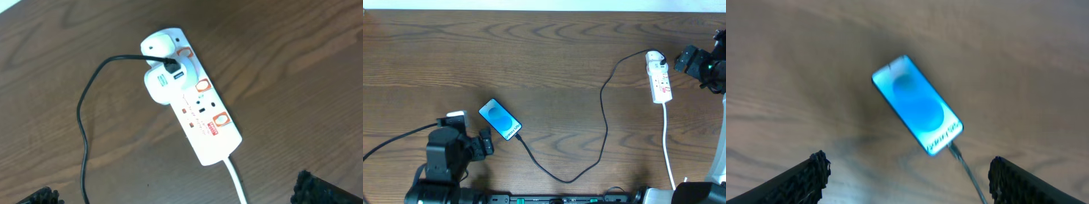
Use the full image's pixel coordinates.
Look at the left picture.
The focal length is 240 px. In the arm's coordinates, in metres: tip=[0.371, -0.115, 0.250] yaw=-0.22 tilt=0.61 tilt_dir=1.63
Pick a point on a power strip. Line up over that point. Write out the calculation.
Power strip: at (204, 121)
Where the gripper would land: (201, 164)
Error right in the picture ≈ 0.006 m
Error up in the picture ≈ 0.060 m
Picture right, in the arm's axes = (cos(yaw), sin(yaw)) = (cos(-0.22), sin(-0.22)) = (0.976, -0.218)
Picture up, in the arm's axes = (-sin(yaw), cos(yaw)) = (0.218, 0.976)
Move = error right × picture right + error up × picture up = 0.006 × (0.976, -0.218) + 0.060 × (0.218, 0.976) = (0.019, 0.057) m
New position = tip + move = (0.371, -0.115) + (0.019, 0.057) = (0.390, -0.058) m
Length of the move = √(0.019² + 0.057²) = 0.060 m
Lined up already (within 0.02 m)? 0.060 ≥ 0.02, so no
